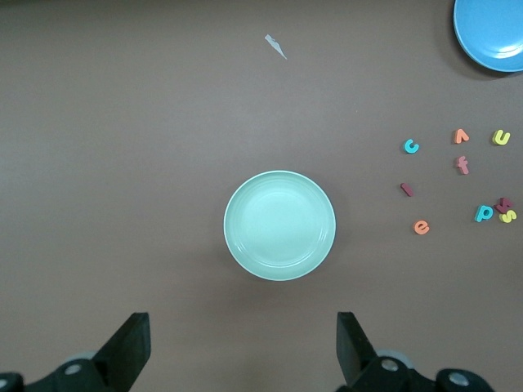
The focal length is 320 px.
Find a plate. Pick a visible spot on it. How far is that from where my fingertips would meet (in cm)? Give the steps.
Where the fingertips would meet: at (244, 319), depth ≈ 16.4 cm
Plate: at (279, 220), depth ≈ 57.8 cm
Forward = object depth - fingertip depth = 57.8 - 16.4 = 41.4 cm
Right of the fingertips ≈ 3.8 cm
Down from the fingertips ≈ -2.5 cm
Straight-line distance = √(forward² + right² + down²) = √(41.4² + 3.8² + (-2.5)²) = 41.6 cm
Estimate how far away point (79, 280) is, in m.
0.598
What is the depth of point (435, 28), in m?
0.552
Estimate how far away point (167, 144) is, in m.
0.574
